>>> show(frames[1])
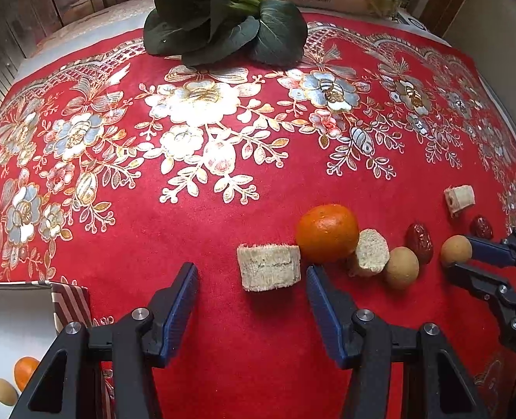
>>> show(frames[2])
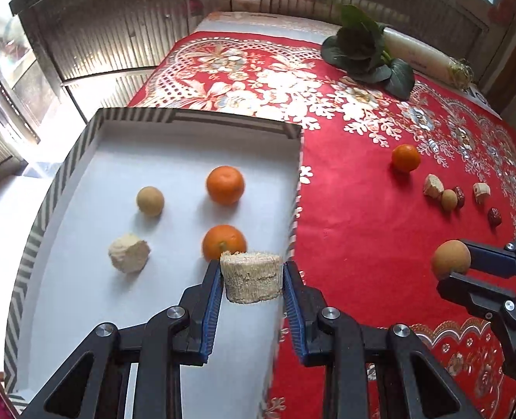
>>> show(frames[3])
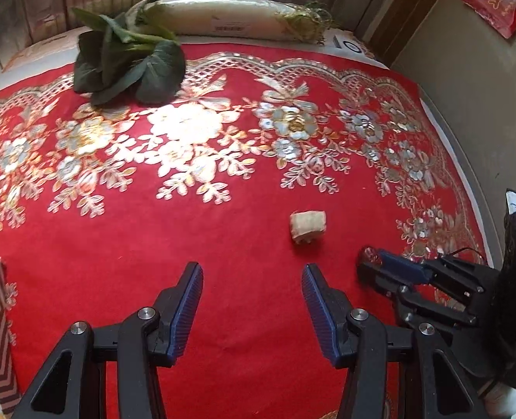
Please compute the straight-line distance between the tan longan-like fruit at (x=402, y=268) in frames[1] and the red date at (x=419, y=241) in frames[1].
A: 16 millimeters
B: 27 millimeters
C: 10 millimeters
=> B: 27 millimeters
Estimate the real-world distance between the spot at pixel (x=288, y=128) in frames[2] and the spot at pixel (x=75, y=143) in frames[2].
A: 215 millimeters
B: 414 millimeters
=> A: 215 millimeters
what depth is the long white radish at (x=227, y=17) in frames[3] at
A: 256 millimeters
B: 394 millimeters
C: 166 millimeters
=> A: 256 millimeters
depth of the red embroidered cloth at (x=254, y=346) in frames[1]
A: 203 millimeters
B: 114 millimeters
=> B: 114 millimeters
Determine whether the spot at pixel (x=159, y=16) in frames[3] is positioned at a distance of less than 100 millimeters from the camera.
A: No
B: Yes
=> A: No
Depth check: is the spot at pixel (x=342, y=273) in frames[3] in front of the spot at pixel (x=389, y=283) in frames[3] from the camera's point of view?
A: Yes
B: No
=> B: No
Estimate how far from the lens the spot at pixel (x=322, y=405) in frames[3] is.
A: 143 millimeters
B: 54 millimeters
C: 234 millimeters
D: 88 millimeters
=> A: 143 millimeters
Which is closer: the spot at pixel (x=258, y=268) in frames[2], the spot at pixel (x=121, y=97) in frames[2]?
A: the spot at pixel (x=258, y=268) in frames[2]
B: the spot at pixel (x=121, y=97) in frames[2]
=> A: the spot at pixel (x=258, y=268) in frames[2]
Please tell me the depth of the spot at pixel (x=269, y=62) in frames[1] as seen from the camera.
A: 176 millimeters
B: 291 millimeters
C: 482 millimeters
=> A: 176 millimeters
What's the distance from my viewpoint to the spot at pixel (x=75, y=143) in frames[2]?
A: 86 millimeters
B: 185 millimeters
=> B: 185 millimeters
